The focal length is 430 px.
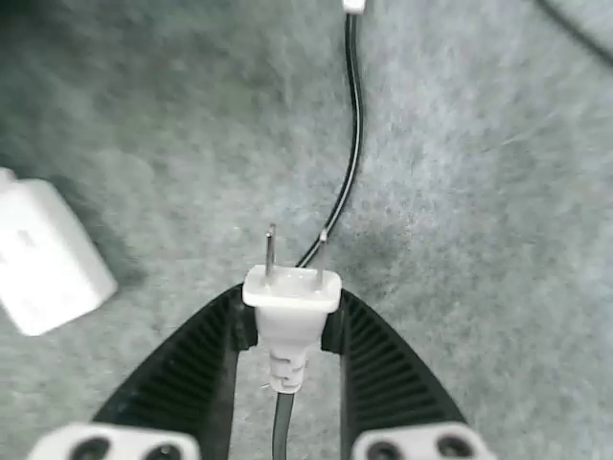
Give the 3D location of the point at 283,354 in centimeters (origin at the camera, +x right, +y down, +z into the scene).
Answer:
(-1.0, 3.6, 12.7)

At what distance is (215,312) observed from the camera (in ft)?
0.363

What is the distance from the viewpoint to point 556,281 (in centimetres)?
19.8

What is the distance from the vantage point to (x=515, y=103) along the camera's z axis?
170 mm

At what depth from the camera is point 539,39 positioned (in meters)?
0.163

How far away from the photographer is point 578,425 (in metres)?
0.226

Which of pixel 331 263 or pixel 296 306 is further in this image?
pixel 331 263

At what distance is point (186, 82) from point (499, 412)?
208 millimetres

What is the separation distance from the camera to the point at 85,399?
18.5 cm

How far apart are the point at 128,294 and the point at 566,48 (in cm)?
19.6

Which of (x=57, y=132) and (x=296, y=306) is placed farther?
(x=57, y=132)

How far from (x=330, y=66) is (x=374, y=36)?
1.9 centimetres

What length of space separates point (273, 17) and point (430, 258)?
0.113 meters

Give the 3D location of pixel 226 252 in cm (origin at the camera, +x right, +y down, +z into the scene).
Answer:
(-3.6, 0.9, 17.4)

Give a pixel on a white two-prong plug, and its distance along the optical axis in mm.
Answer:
(289, 288), 119 mm

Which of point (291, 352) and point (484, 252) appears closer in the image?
point (291, 352)

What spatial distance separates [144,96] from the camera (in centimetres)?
15.3

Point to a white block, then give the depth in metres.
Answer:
[43, 260], 0.146 metres

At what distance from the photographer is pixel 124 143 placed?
0.157 m
